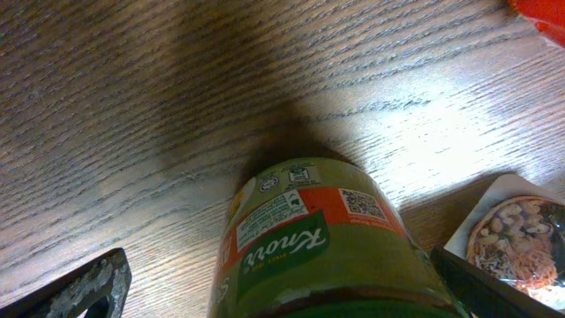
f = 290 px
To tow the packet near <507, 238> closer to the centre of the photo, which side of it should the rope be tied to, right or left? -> left
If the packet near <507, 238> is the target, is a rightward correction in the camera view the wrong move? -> no
